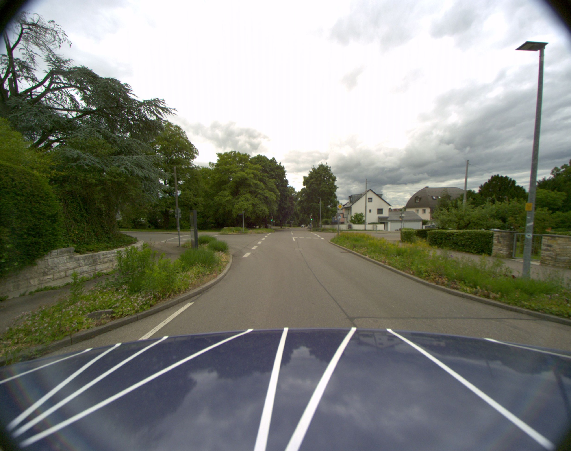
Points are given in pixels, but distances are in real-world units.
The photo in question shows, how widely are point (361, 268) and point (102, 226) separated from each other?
1107cm

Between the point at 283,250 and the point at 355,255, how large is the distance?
449 cm

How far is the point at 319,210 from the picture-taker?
130ft

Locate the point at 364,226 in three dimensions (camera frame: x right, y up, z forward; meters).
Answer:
(14.28, 0.19, 37.00)

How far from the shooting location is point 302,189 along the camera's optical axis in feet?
186

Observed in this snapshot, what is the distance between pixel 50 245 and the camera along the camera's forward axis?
15.7ft

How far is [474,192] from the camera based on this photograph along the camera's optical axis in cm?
4079

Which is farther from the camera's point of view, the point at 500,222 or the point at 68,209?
the point at 500,222

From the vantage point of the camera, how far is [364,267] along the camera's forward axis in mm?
8297

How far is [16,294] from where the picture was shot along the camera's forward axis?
433 centimetres

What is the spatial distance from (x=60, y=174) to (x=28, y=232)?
142 inches

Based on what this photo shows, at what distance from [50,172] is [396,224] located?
1892 inches

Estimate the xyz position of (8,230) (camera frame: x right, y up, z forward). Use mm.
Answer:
(-5567, -58, 4021)

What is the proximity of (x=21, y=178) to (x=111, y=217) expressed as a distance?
5.67 metres

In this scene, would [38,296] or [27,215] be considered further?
[38,296]

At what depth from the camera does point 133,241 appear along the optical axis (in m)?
11.3

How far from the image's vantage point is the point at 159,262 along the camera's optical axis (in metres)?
4.81

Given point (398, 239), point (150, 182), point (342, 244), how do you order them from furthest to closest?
point (398, 239)
point (342, 244)
point (150, 182)

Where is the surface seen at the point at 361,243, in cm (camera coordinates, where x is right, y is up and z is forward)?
(521, -106, 1401)

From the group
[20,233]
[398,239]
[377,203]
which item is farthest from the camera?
[377,203]

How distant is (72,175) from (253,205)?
29.8 meters

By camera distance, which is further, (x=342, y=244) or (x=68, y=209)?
(x=342, y=244)

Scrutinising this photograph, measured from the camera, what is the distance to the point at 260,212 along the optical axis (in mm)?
34667
